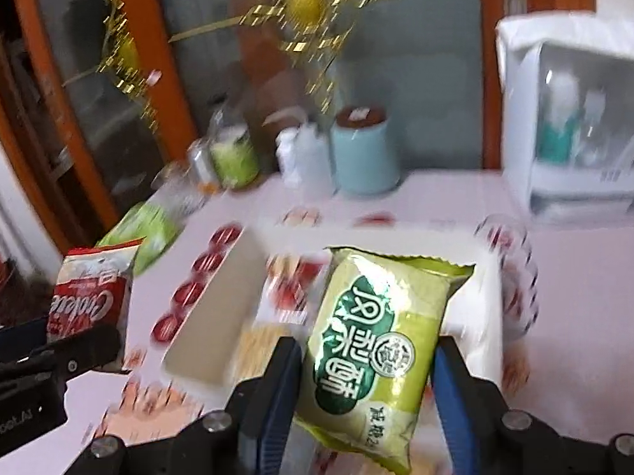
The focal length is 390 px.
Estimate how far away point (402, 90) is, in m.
0.649
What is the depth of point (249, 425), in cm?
7.8
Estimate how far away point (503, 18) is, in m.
0.514
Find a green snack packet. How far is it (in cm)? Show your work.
Position in the image: (372, 339)
Edges: (312, 332), (429, 369)
Apparent span = √((429 - 312)² + (369 - 332)²) = 123 px
Actual span ≈ 3.7 cm
Depth = focal length · actual span / apparent span = 390 · 3.7 / 123 = 11.7 cm
